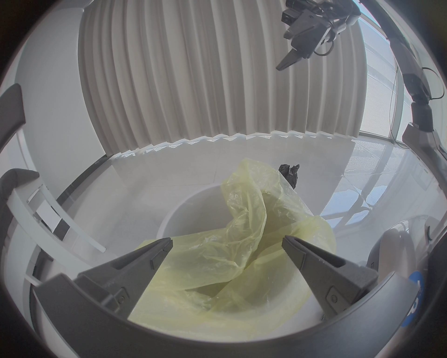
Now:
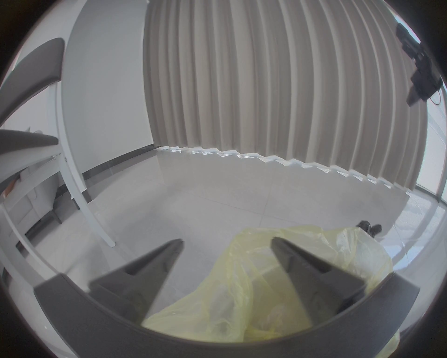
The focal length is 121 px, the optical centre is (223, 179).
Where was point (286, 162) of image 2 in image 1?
[231, 137]
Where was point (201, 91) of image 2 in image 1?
[140, 92]
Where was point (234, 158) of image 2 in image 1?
[185, 146]
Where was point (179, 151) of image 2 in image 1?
[133, 154]
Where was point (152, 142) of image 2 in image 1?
[104, 153]
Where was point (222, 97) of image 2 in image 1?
[161, 92]
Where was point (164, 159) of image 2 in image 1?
[120, 166]
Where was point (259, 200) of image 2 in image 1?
[209, 174]
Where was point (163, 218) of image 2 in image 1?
[136, 212]
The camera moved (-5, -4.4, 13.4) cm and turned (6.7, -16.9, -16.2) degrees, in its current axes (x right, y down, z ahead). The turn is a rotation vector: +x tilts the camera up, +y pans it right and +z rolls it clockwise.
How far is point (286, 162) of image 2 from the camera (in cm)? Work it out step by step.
Same point in image 1: (231, 137)
Lens distortion: too large to triangulate
Estimated depth ≈ 102.3 cm
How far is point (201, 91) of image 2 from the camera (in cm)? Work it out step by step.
Same point in image 1: (140, 92)
Lens distortion: too large to triangulate
Estimated depth ≈ 106.7 cm
